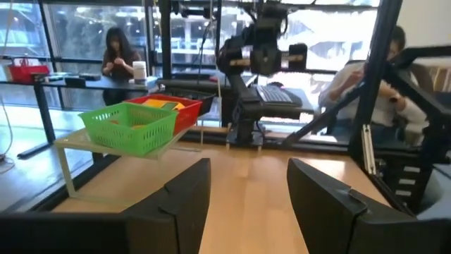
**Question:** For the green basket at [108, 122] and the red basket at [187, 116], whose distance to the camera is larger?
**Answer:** The red basket.

